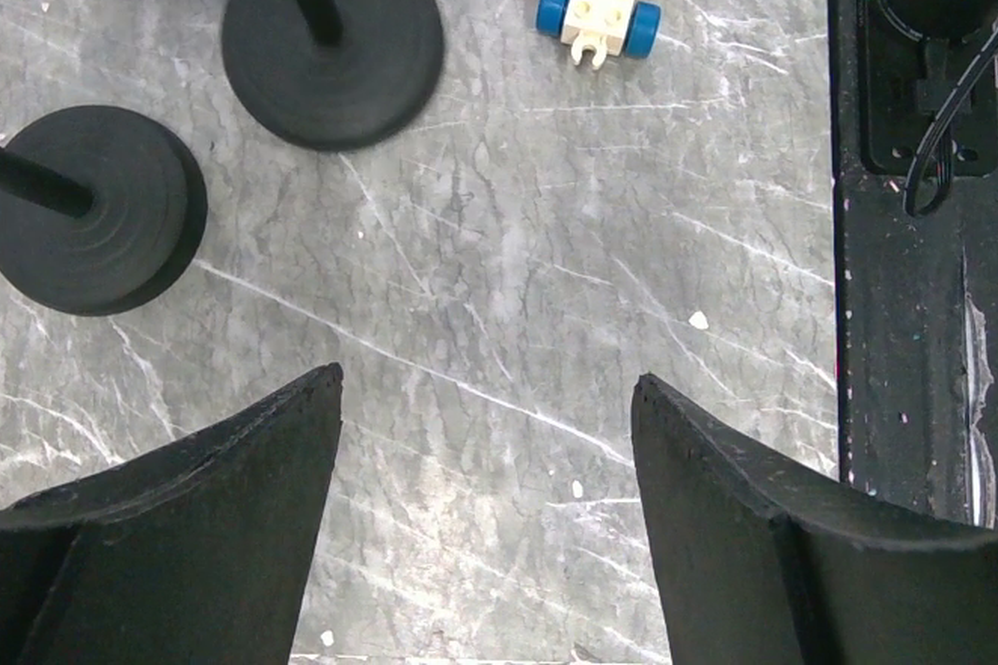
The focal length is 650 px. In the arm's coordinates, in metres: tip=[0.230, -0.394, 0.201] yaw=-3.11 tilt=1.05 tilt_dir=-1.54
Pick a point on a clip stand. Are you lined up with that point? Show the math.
Clip stand: pixel (94, 198)
Where the gripper would land if it went straight down: (503, 401)
Gap right in the image ≈ -0.205 m
Gap up in the image ≈ 0.099 m
Image right, in the arm's axes = (cos(yaw), sin(yaw)) = (cos(-3.11), sin(-3.11)) = (-1.000, -0.032)
Image up, in the arm's axes = (-sin(yaw), cos(yaw)) = (0.032, -1.000)
Move = gap right * image right + gap up * image up = -0.205 * (-1.000, -0.032) + 0.099 * (0.032, -1.000) = (0.208, -0.092) m
Goal = tip + move = (0.230, -0.394) + (0.208, -0.092) = (0.438, -0.486) m
Distance to move = sqrt(0.208^2 + (-0.092)^2) = 0.227 m
Lined up (within 0.02 m)? 0.227 >= 0.02, so no
